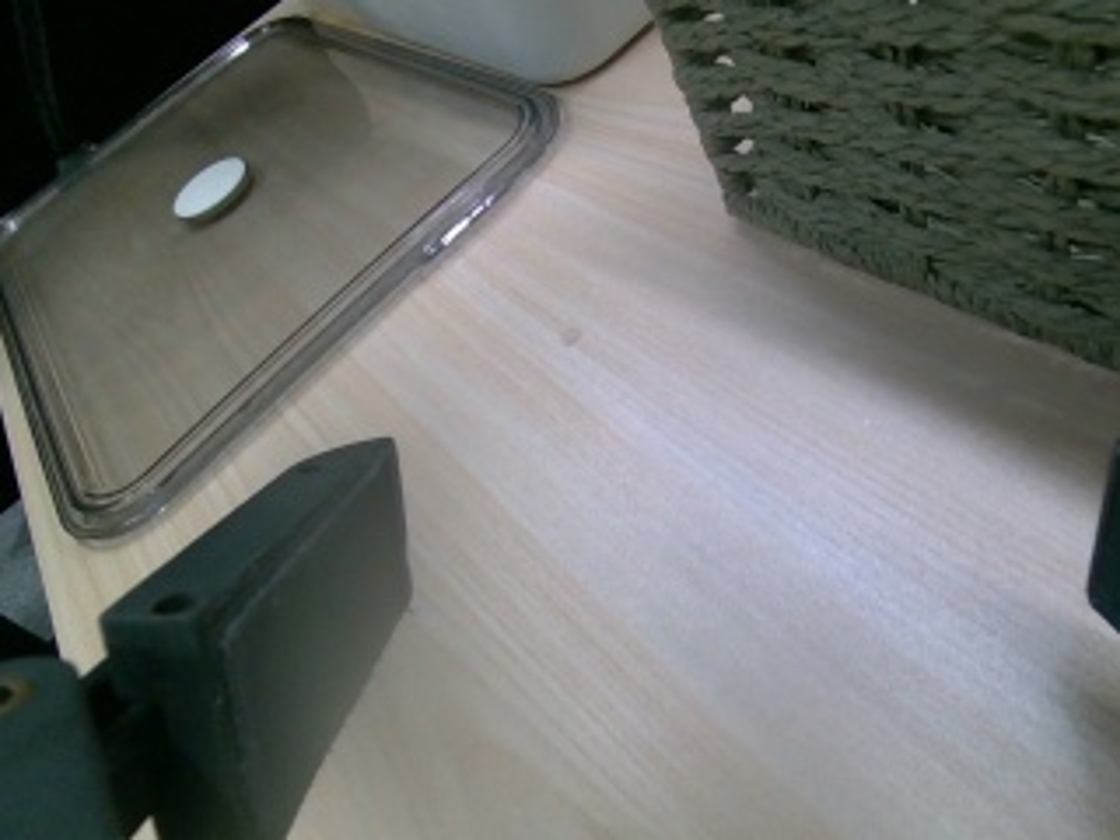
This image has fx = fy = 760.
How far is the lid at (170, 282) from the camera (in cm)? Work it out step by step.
Physical size ≈ 20.5 cm
Endpoints: (29, 412), (421, 53)
Size in pixels = √((421 - 29)² + (412 - 53)²) = 532 px
Depth = focal length × physical size / size in pixels = 760 × 20.5 / 532 = 29.3 cm
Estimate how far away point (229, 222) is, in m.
0.307
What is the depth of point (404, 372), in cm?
21.4
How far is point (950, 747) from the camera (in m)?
0.115
